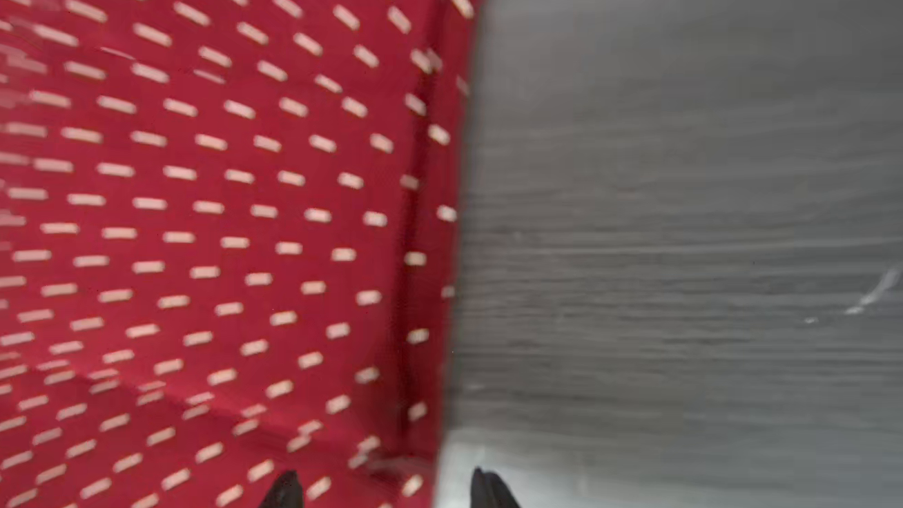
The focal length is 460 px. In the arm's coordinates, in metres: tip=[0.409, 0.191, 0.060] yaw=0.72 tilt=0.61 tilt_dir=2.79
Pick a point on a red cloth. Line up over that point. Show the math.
Red cloth: pixel (112, 34)
Going straight down, the gripper lands at: (420, 443)
Gap right in the image ≈ -0.089 m
Gap up in the image ≈ 0.108 m
Image right, in the arm's axes = (cos(yaw), sin(yaw)) = (cos(0.72), sin(0.72)) = (0.752, 0.659)
Image up, in the arm's axes = (-sin(yaw), cos(yaw)) = (-0.659, 0.752)
Move = gap right × image right + gap up × image up = -0.089 × (0.752, 0.659) + 0.108 × (-0.659, 0.752) = (-0.138, 0.023) m
New position = tip + move = (0.409, 0.191) + (-0.138, 0.023) = (0.271, 0.214) m
Length of the move = √((-0.138)² + 0.023²) = 0.140 m
Lined up before the move (within 0.02 m)? 0.140 ≥ 0.02, so no
